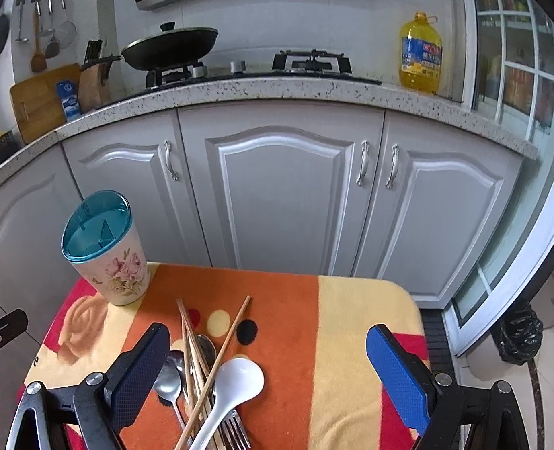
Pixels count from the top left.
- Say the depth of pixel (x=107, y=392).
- About 0.052 m.
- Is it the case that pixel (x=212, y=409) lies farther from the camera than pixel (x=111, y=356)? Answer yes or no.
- No.
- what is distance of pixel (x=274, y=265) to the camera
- About 0.749 m.
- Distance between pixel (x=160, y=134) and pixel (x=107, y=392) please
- About 0.586 m.
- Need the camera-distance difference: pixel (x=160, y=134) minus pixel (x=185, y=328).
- About 0.246 m.
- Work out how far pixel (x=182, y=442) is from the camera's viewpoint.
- About 0.156 m.
